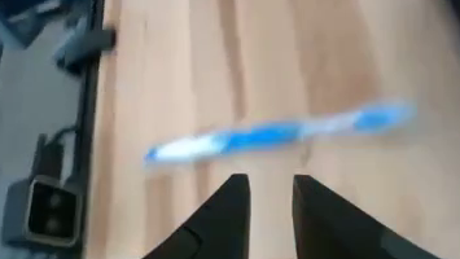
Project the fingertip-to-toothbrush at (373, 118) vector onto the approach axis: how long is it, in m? 0.142 meters
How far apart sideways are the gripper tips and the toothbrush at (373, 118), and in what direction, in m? right: 0.076 meters
